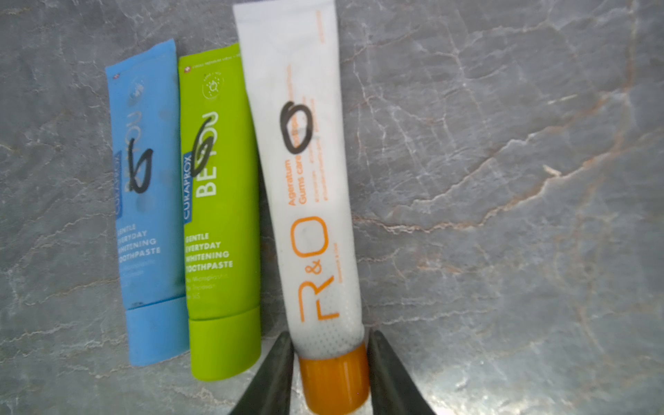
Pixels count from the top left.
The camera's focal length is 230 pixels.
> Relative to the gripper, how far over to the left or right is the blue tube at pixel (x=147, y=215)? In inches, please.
left by 3.3
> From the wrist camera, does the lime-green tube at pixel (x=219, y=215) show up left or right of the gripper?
left
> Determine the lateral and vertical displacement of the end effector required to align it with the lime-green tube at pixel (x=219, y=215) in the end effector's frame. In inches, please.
left by 1.9; up by 1.6
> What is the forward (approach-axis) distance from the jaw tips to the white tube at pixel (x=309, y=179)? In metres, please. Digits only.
0.021
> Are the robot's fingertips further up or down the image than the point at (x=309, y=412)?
up
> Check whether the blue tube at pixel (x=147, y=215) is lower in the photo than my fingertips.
no
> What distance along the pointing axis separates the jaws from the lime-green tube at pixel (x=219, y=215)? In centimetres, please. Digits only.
2.6
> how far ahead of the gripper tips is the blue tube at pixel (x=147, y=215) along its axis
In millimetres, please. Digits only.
31
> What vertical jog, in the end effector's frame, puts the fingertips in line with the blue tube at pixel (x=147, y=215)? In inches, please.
up by 1.5
